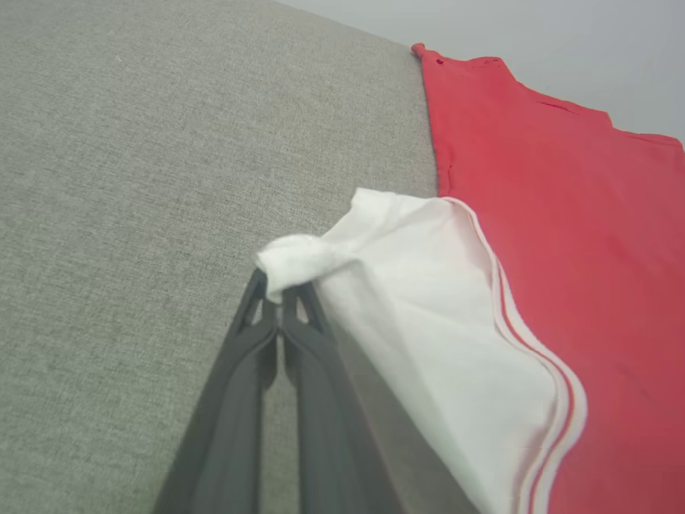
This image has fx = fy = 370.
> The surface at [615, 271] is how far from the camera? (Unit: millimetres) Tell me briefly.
The camera sees the surface at [615, 271] at a depth of 256 millimetres.
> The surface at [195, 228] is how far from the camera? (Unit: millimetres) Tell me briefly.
The camera sees the surface at [195, 228] at a depth of 169 millimetres.
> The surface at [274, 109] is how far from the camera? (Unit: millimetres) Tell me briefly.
The camera sees the surface at [274, 109] at a depth of 238 millimetres.
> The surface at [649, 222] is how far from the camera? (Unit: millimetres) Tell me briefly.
The camera sees the surface at [649, 222] at a depth of 304 millimetres.
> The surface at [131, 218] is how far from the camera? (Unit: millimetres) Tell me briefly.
The camera sees the surface at [131, 218] at a depth of 161 millimetres.
